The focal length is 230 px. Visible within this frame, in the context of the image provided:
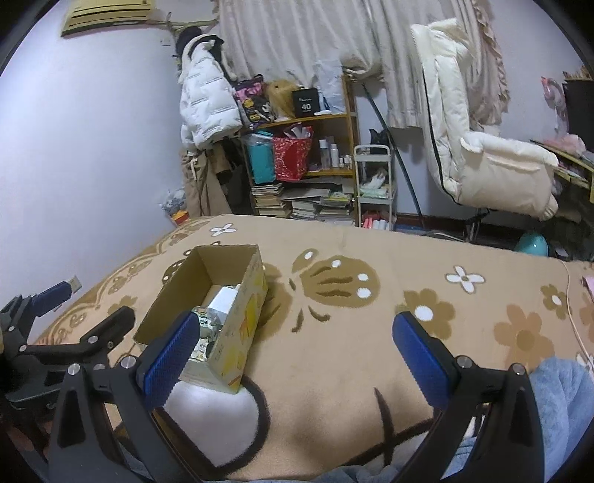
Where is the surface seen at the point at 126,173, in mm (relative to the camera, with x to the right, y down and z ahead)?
(-1103, -479, 1133)

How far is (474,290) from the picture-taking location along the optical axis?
0.346m

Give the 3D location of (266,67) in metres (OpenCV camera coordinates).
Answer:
(-0.188, -1.142, 1.117)

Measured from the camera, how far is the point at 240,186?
1.538 meters

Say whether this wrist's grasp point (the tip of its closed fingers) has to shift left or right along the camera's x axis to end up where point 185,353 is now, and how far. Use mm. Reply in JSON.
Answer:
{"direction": "left", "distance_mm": 52}

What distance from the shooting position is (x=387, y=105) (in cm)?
107.7

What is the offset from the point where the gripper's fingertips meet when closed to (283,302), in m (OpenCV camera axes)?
(-0.024, 0.069, 0.300)

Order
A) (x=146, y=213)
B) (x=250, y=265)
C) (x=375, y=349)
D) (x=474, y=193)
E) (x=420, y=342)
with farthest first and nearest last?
(x=146, y=213) > (x=474, y=193) > (x=250, y=265) > (x=375, y=349) > (x=420, y=342)

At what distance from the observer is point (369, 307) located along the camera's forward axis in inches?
14.87

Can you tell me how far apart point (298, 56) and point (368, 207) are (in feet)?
3.366

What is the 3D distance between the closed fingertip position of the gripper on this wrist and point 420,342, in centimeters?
7.1

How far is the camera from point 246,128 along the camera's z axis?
121.0 cm

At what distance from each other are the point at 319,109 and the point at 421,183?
764 millimetres

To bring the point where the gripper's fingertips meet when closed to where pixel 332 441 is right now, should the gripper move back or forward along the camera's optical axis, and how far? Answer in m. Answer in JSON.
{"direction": "forward", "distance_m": 0.071}

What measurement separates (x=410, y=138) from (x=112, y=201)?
187.8cm

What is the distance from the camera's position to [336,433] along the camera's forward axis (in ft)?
0.683

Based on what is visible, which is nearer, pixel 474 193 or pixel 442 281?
pixel 442 281

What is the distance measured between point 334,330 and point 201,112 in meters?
1.140

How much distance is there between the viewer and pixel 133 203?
1.223m

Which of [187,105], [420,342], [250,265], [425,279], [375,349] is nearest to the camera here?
[420,342]

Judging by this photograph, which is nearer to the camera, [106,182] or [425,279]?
[425,279]

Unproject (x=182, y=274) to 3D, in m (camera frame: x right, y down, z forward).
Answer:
(-0.213, 0.051, 0.391)

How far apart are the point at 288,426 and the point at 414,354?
239 millimetres

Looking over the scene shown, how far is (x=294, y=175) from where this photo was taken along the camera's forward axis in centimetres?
121.3

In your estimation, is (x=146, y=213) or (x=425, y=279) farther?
(x=146, y=213)

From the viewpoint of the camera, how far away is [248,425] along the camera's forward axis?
9.06 inches

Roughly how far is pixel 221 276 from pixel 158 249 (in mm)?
420
